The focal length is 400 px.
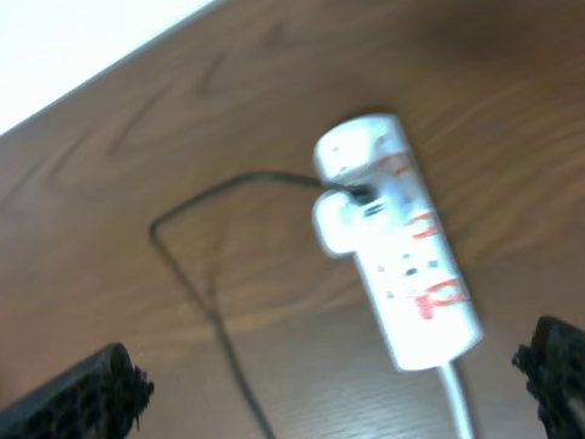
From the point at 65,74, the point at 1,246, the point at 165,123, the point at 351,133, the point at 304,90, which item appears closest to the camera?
the point at 351,133

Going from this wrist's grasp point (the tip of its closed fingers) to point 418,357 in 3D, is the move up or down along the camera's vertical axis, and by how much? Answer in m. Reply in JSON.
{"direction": "down", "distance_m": 0.073}

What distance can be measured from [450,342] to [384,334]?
0.197ft

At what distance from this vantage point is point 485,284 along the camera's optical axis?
31.4 centimetres

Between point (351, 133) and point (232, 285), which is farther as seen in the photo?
point (232, 285)

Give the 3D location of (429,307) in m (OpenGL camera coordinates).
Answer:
(0.108, -0.069, -0.303)

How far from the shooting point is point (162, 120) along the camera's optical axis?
45.9cm

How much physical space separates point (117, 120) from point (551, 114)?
0.46 m

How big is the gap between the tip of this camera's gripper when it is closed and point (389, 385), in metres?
0.27

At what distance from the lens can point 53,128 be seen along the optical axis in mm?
527

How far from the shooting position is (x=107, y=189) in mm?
479

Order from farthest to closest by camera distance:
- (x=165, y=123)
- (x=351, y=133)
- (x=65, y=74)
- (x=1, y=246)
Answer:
(x=1, y=246), (x=65, y=74), (x=165, y=123), (x=351, y=133)

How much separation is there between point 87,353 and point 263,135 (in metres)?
0.32

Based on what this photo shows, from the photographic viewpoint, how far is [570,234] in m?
0.29

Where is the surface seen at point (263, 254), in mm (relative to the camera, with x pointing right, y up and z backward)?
(-27, -34, -392)

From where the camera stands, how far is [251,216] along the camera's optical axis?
40.2 centimetres

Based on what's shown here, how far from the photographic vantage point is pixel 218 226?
1.362 feet

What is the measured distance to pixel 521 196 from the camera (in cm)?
31.2

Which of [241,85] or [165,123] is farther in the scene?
[165,123]

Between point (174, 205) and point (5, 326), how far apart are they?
0.29 m

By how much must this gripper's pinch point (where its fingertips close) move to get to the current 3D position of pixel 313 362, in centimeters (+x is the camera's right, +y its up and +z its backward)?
(1.4, -9.6, -26.5)

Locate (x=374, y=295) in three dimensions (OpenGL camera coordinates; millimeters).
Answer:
(68, -63, -324)

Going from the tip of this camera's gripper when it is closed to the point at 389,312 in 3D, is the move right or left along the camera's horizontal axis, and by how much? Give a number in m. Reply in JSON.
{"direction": "right", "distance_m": 0.073}

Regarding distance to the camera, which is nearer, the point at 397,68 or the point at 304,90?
the point at 397,68

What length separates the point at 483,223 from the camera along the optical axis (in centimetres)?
32.1

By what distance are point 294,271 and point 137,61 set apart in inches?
12.64

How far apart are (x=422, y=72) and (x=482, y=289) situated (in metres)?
0.20
